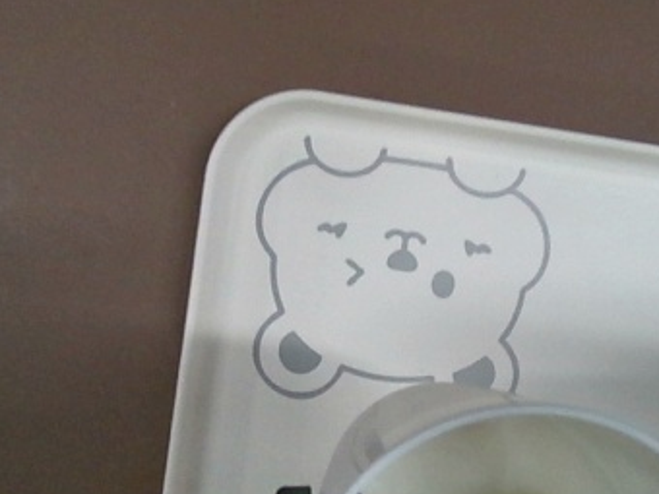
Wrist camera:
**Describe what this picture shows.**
A pale tray with an upside-down grey line drawing of a bear's face lies on a plain surface, with part of a round, whitish object at the lower right.

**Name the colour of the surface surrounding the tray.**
The surface around the tray is brown.

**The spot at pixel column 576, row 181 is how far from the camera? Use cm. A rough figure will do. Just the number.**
26

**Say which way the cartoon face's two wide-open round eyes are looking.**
Only one eye is round; the other is winking.

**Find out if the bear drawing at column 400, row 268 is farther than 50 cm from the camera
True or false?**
False

